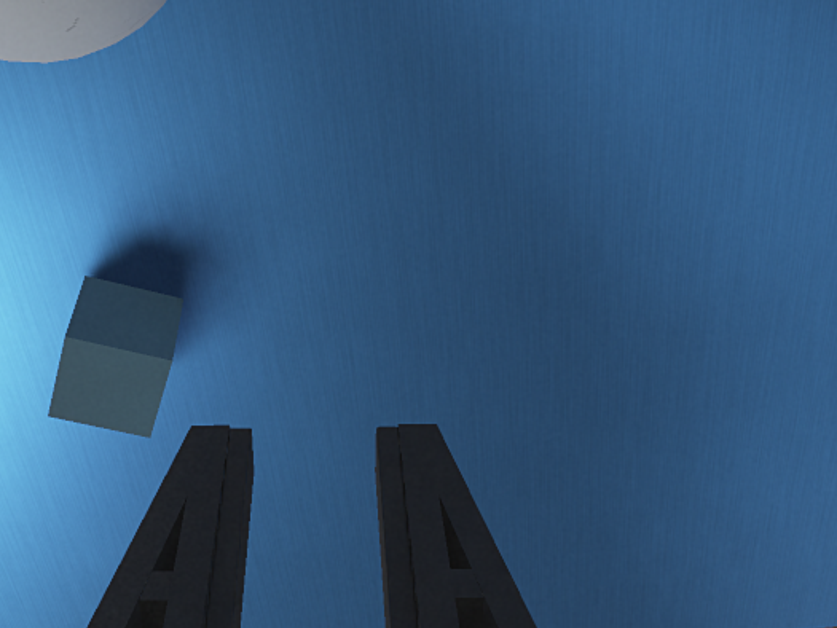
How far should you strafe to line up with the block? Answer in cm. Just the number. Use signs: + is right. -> -4.3
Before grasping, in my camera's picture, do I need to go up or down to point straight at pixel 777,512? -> down
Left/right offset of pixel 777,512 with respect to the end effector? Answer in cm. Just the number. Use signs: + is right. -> 12.5
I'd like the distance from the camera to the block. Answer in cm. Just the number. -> 20.8
